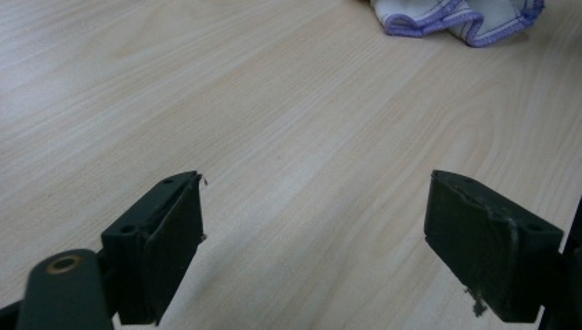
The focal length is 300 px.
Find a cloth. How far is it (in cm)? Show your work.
Pixel: (482, 21)
Opposite edges: (382, 23), (533, 23)
Span in pixels = 533 − 382 = 151 px
Actual span ≈ 10.6 cm
Depth = focal length × actual span ÷ span in pixels = 300 × 10.6 ÷ 151 = 21.1 cm
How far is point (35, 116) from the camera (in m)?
0.14
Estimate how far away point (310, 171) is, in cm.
14.6
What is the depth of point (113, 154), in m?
0.14
